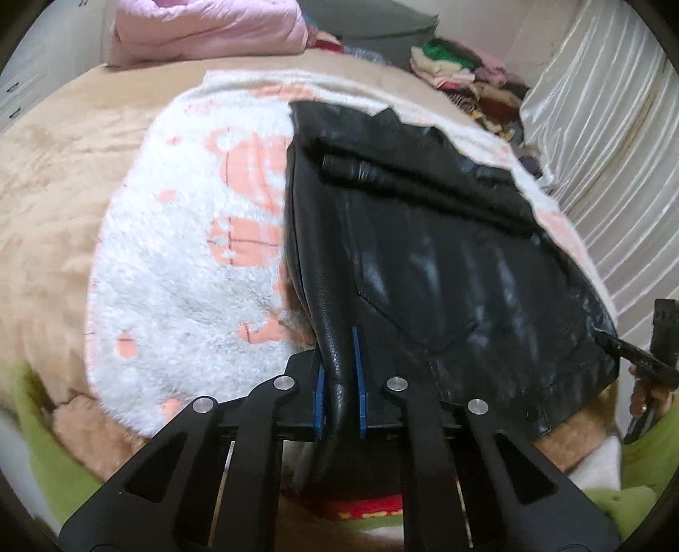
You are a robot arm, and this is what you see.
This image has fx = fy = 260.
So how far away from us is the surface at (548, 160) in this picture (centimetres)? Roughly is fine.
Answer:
Estimated at 131 centimetres.
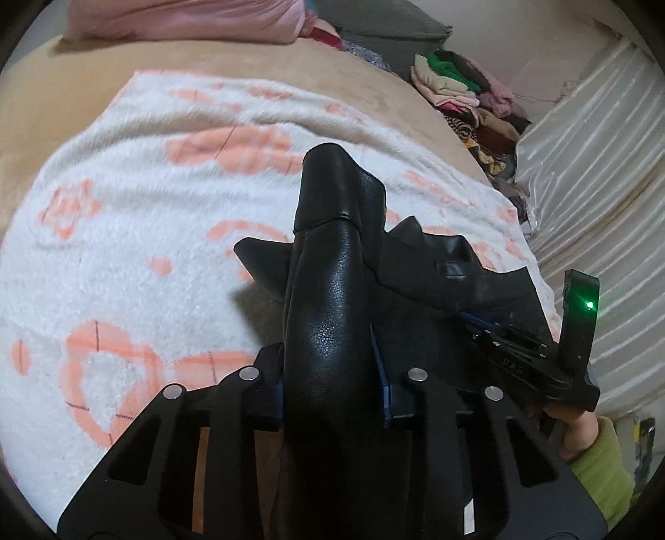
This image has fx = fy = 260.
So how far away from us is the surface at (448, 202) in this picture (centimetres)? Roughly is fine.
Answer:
Estimated at 41 centimetres.
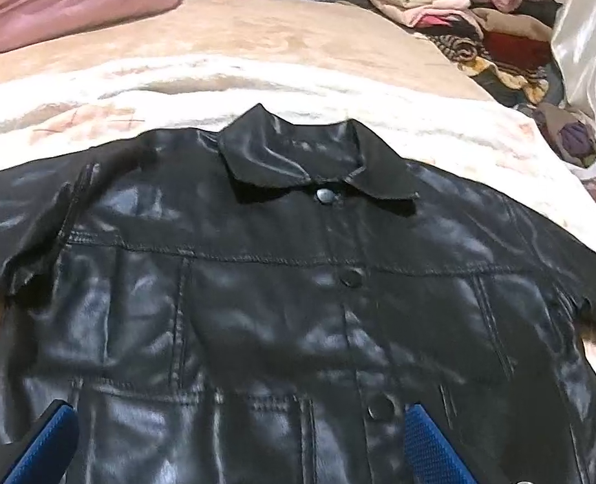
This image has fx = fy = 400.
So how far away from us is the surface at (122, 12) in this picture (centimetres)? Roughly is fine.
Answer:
Estimated at 82 centimetres.
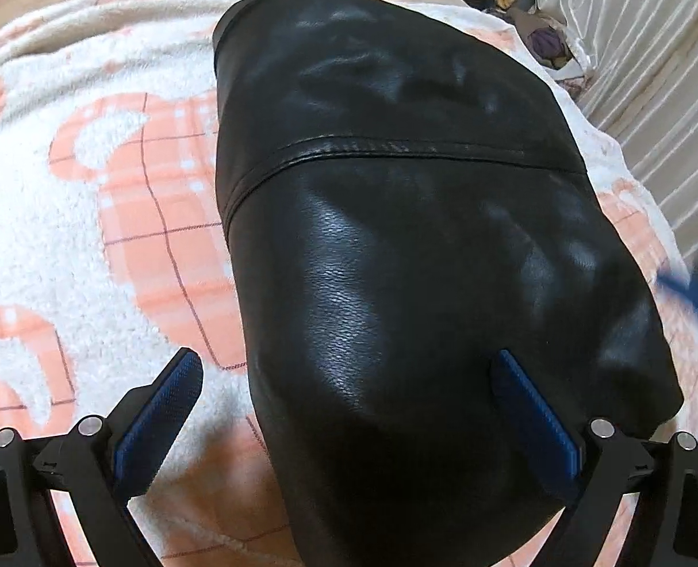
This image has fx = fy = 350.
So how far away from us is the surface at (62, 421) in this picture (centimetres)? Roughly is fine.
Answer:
Estimated at 11 centimetres.
